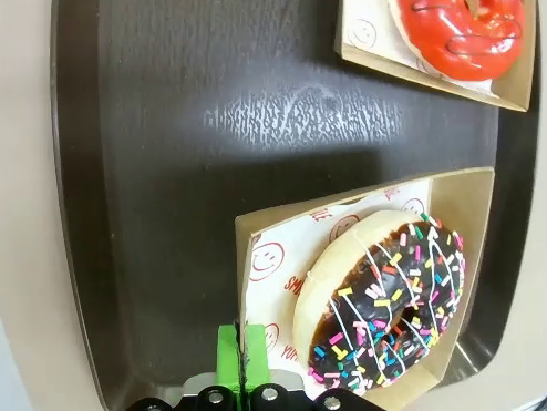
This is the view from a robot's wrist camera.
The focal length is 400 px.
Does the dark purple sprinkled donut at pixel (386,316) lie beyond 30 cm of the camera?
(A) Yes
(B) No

B

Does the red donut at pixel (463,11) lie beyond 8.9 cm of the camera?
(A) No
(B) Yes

B

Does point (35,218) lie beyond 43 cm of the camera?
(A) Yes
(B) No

B

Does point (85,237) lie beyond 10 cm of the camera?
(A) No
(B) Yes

B

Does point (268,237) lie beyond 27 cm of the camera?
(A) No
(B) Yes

A

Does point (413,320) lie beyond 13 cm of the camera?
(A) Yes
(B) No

A

